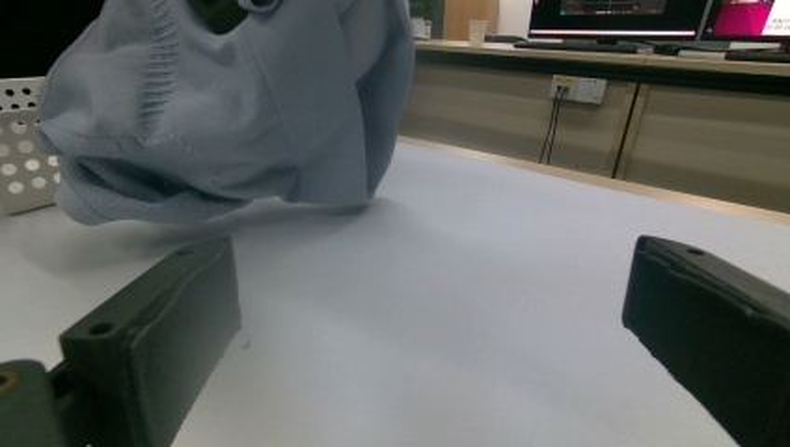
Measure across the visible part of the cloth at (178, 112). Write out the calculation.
Real size ≈ 23.6 cm
Edge pixels: (40, 112), (401, 112)
Size in the image = 401 - 40 = 361 px
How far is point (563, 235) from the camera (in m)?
0.326
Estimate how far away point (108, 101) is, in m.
0.231
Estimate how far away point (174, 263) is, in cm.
7.5
